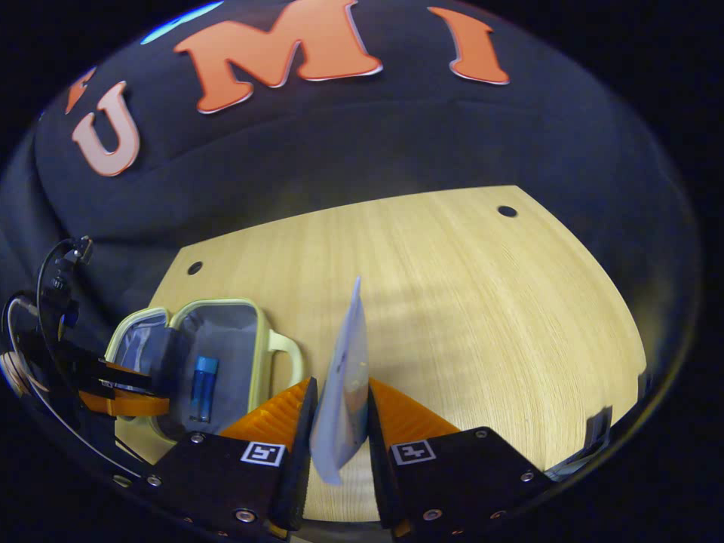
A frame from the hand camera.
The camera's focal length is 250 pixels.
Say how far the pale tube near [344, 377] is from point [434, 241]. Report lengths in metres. About 0.448 metres.
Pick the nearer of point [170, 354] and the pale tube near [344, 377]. The pale tube near [344, 377].
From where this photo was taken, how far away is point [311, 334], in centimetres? About 37.0 centimetres.
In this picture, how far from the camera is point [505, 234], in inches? About 19.4 inches.
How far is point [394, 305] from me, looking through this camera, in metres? About 0.400 metres.
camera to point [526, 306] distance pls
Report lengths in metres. About 0.363 metres.
